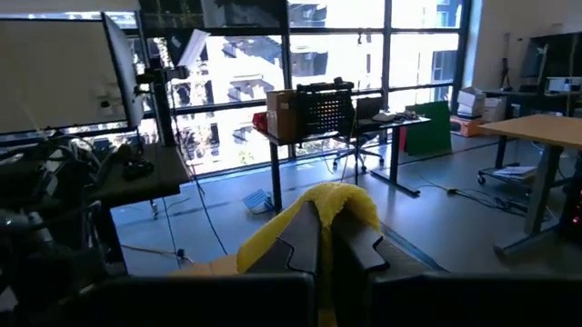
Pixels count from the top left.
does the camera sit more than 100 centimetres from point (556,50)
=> yes
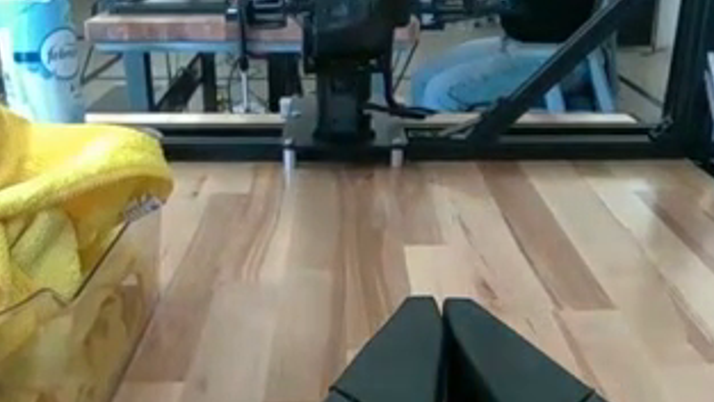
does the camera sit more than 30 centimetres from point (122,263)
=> yes
